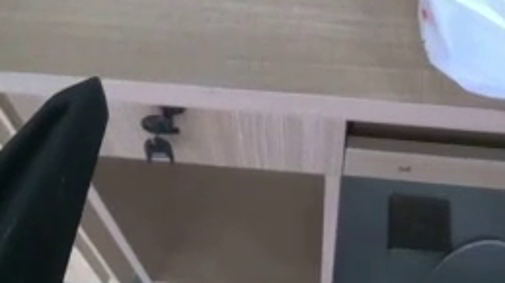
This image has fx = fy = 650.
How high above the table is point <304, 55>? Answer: 0.000 m.
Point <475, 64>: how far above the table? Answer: 0.053 m.
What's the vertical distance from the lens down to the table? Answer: 0.386 m.
